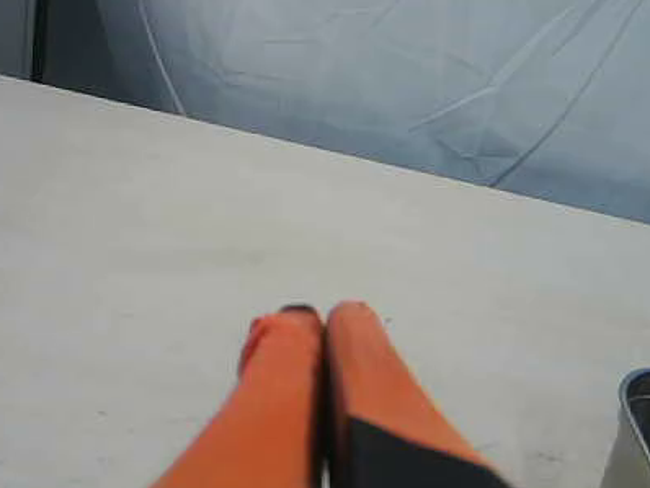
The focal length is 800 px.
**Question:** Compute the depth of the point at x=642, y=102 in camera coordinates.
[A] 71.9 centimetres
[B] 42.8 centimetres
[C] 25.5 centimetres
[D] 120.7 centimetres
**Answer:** A

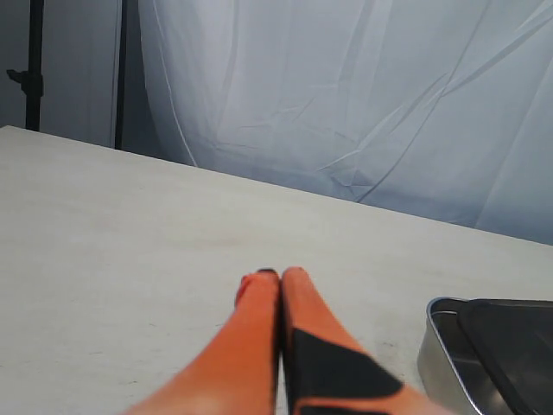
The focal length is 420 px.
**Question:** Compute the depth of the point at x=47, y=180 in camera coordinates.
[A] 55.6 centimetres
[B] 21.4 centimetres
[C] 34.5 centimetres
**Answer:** A

